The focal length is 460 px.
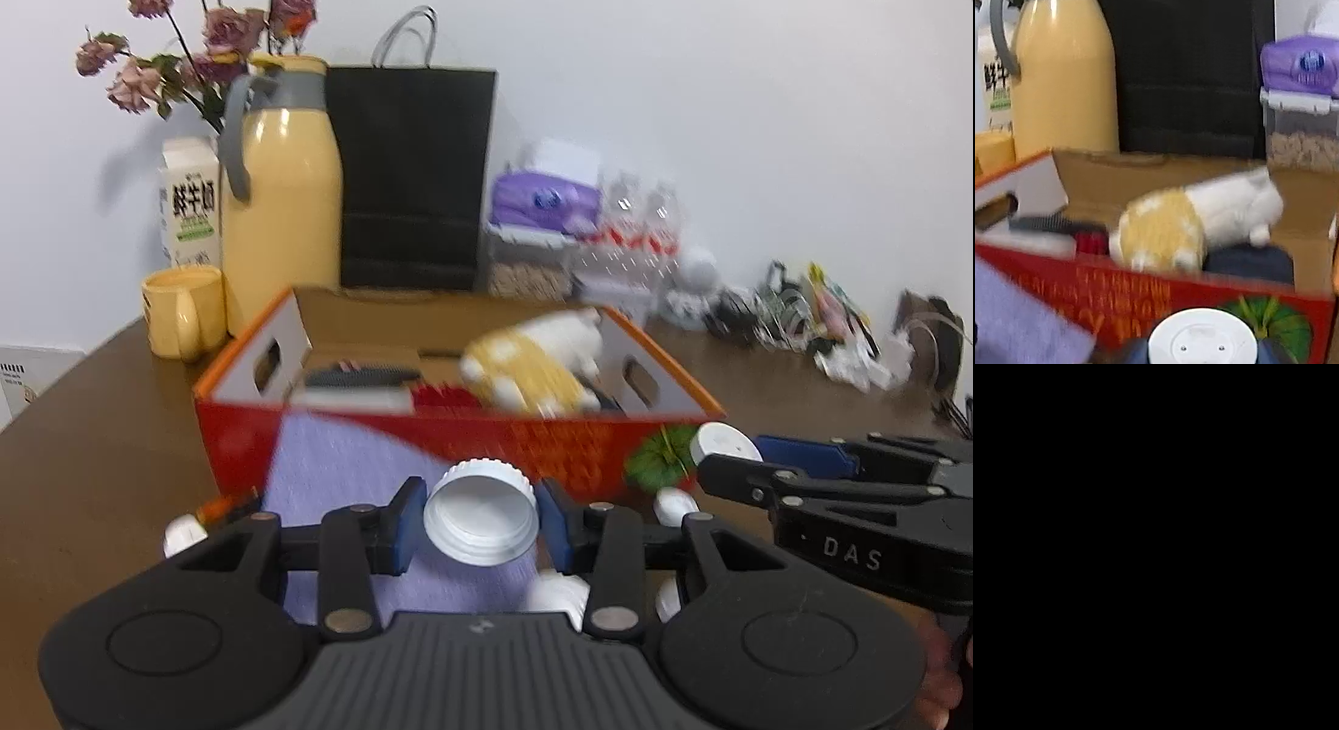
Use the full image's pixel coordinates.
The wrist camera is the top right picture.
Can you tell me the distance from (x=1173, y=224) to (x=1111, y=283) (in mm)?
61

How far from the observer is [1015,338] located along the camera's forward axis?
0.250 m

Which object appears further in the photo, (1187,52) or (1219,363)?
(1187,52)

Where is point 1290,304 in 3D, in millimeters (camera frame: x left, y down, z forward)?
(-66, 60, 216)

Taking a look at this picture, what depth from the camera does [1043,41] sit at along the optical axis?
1.709 feet

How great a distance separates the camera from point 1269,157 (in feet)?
1.866

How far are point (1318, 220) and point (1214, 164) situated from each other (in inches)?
4.50

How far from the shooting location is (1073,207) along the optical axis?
1.739 feet

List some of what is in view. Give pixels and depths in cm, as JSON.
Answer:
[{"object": "white round disc", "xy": [1205, 357], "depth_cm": 13.1}, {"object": "yellow-and-white plush toy", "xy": [1189, 219], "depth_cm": 30.7}, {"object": "black comb", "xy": [1042, 223], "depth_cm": 37.4}]

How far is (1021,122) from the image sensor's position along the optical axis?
0.562 meters

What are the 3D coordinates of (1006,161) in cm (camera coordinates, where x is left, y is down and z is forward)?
(19.7, -2.9, 58.6)

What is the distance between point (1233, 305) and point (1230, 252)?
103 millimetres

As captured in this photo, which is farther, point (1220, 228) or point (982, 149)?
point (982, 149)

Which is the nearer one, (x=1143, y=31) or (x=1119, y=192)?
(x=1119, y=192)

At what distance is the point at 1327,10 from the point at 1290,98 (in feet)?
0.478

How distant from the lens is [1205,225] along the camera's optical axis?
1.060 feet

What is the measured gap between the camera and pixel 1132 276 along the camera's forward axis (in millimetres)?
247

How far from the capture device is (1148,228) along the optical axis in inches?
11.47
